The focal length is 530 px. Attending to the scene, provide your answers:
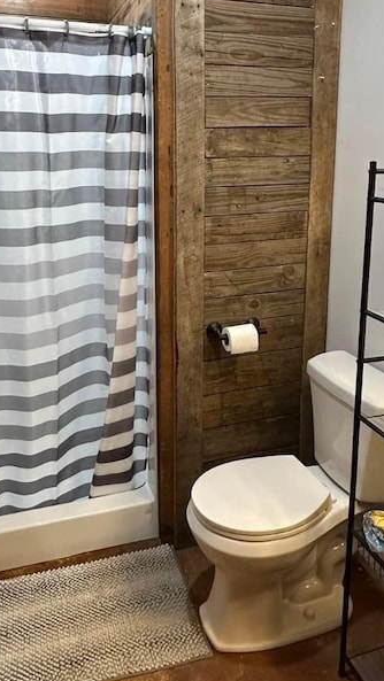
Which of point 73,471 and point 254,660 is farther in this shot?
point 73,471

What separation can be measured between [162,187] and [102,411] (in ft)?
2.96

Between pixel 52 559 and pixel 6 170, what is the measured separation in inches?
55.6

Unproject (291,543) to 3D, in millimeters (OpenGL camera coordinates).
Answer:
(271, -547, -1570)

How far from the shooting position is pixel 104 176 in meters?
1.74

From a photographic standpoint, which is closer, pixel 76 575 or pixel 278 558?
pixel 278 558

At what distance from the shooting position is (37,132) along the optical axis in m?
1.60

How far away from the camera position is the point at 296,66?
5.59 ft

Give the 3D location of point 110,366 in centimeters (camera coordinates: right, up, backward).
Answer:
(-30, -8, -196)

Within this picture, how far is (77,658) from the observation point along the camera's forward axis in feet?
5.55

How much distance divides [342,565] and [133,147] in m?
1.51

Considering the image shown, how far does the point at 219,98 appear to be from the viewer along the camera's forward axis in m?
1.65

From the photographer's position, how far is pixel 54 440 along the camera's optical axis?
6.53 ft

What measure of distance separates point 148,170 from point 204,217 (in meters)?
0.26

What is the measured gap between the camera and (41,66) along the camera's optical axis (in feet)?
5.04

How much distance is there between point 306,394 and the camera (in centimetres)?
213

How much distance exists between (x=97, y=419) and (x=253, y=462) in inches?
25.3

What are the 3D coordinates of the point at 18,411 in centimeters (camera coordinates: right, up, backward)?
(-62, -24, -189)

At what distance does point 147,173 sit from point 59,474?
1.18 m

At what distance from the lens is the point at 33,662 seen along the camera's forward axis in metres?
1.68

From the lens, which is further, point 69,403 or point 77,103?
point 69,403
